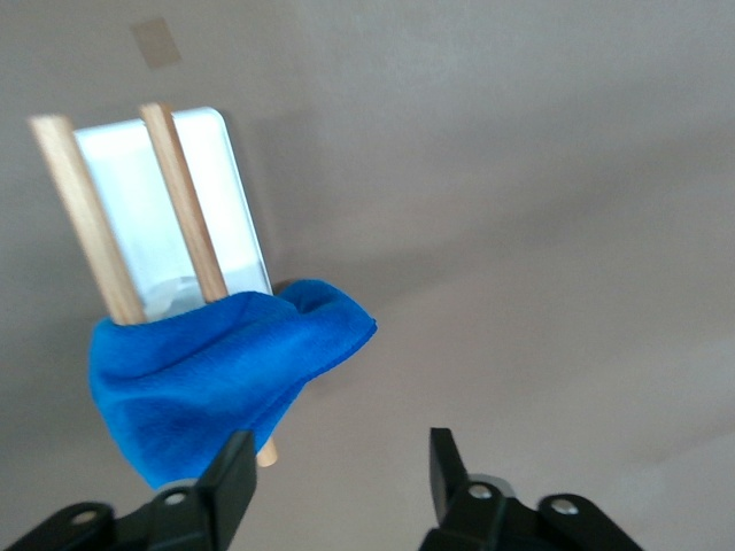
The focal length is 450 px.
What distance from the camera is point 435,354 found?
1.442 ft

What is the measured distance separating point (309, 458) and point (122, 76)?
0.359m

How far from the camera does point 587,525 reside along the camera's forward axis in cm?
9.7

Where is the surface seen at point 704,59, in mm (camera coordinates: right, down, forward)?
(325, -216, 430)

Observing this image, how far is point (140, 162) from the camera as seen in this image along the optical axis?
12.62 inches

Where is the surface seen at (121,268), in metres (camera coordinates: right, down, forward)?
(-0.127, -0.006, 0.224)

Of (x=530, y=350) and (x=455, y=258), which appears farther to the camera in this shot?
(x=530, y=350)

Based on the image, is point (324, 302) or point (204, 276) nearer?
point (204, 276)

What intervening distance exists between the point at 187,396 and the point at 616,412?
1.643ft

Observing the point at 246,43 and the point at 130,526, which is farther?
the point at 246,43

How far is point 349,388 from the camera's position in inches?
16.72

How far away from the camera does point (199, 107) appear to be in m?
0.325

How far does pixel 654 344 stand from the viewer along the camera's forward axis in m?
0.518

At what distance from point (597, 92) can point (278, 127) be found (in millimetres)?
295

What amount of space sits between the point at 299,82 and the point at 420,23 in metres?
0.109

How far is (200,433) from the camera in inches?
9.89

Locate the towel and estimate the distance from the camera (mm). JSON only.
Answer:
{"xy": [218, 374], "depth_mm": 242}

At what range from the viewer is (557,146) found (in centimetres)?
41.3
